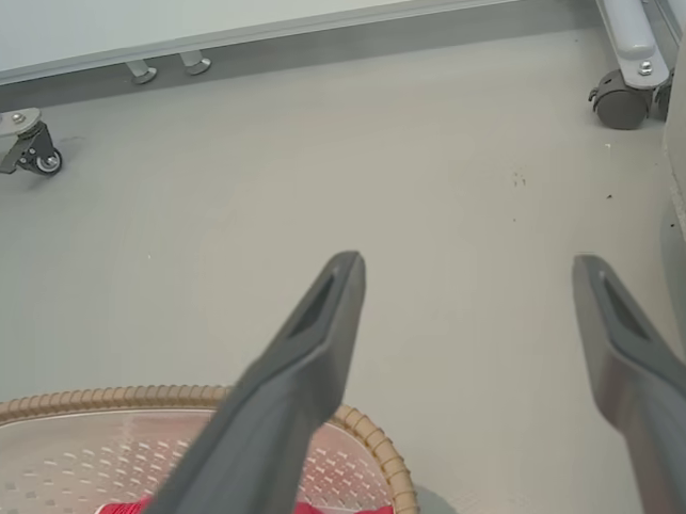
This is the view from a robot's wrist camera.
Can you tell how far point (439, 284) is from the camera? Give it in inches. Reply in plain English. Answer: 18.3 in, roughly.
Work out whether point (405, 183) or point (532, 341) is the more distant one. Reply in plain English. Answer: Looks like point (405, 183).
Point (32, 170) vs point (493, 497): is the first one nearer the camera? Answer: No.
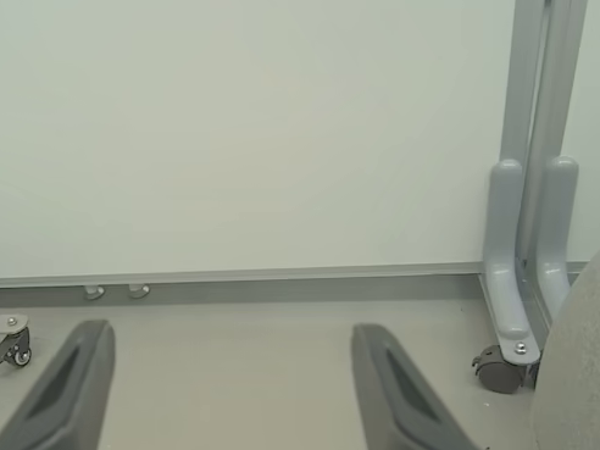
Can you tell how far point (548, 406) is from the camera? Give it in inches. Reply in plain English. Answer: 21.5 in, roughly.
Work out whether point (299, 412) or point (228, 209) is the more distant one. Reply in plain English. Answer: Looks like point (228, 209).
